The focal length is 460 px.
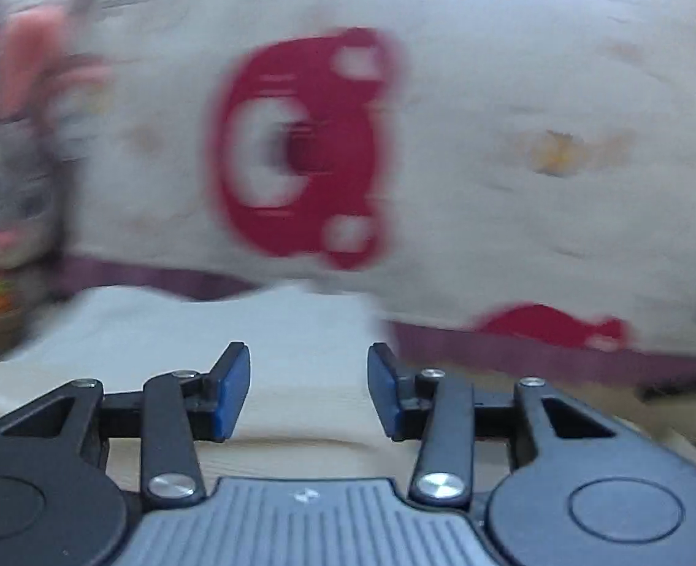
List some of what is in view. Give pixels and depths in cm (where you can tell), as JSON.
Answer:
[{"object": "purple ruffled hem", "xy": [512, 355], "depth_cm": 46.5}, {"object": "cream-white garment", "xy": [298, 359]}]

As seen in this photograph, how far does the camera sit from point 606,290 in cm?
42.3

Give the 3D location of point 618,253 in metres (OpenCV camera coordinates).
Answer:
(0.280, -0.026, 0.408)

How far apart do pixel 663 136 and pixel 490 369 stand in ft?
1.02

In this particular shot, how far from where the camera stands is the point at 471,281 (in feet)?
1.46

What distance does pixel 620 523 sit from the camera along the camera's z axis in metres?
0.05

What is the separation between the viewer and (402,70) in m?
0.41

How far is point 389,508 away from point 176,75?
50.8 centimetres

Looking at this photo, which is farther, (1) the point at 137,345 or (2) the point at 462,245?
(2) the point at 462,245

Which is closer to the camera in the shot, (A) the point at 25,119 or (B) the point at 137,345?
(B) the point at 137,345

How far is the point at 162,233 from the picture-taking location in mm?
476

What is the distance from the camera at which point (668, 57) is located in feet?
1.12

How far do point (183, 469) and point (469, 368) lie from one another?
1.477ft

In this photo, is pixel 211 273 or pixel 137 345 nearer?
pixel 137 345

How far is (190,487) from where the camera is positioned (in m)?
0.06

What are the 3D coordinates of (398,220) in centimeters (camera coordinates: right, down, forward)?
(5.0, -6.0, 43.9)

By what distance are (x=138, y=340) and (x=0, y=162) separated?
330 millimetres

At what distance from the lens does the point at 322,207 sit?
1.481 feet
